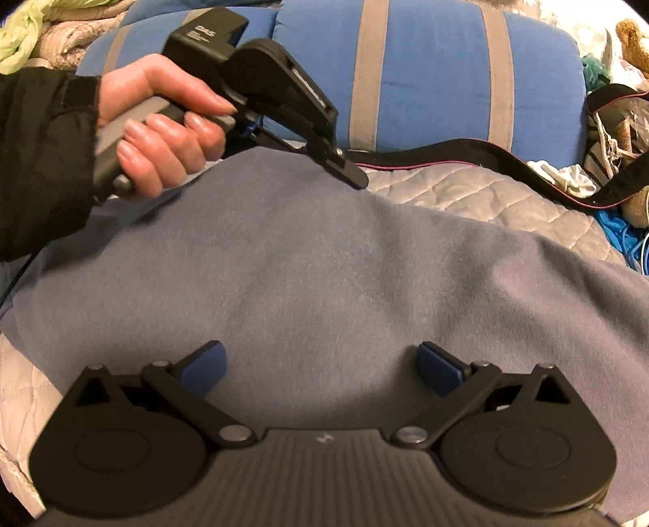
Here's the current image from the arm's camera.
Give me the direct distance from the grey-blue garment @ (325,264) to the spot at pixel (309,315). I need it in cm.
Best guess: 3.6 cm.
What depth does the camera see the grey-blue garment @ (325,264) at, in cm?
Maybe 17.7 cm.
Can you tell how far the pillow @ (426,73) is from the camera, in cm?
It's 37.3 cm away.
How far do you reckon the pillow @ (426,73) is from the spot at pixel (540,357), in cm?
Around 43.8 cm.
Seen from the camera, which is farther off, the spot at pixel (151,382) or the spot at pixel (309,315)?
The spot at pixel (309,315) lies farther out.
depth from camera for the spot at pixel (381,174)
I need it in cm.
Depth: 38.6 cm.
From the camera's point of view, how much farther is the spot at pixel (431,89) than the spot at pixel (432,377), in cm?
Looks like 27.1 cm.
